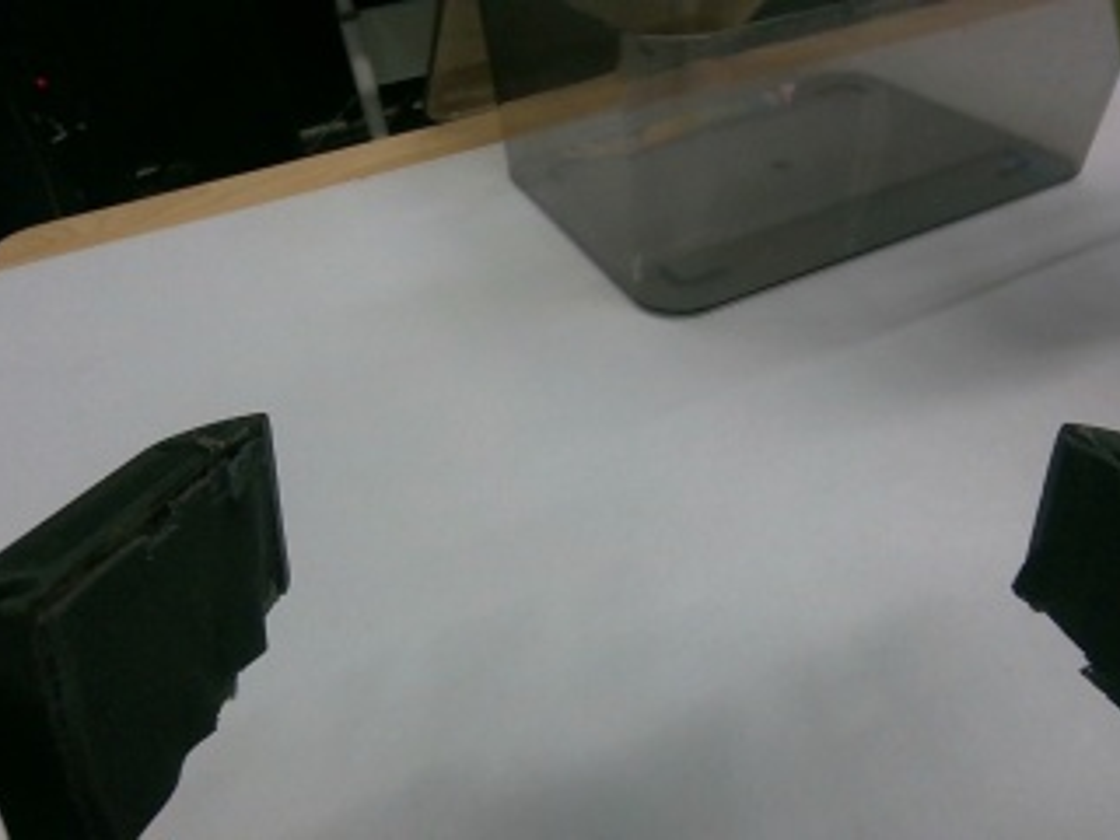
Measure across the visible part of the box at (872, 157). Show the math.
Actual size: about 25.3 cm
Edge pixels: (509, 157), (1083, 157)
Size in pixels = 1083 - 509 = 574 px
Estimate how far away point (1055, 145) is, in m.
0.32
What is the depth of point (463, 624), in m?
0.20
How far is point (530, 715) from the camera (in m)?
0.18
